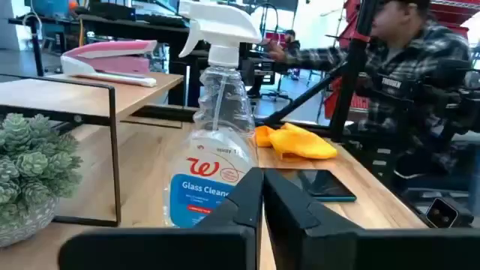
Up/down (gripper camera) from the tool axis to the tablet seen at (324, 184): down
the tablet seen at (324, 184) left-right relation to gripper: right
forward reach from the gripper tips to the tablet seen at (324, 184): 33.9 centimetres
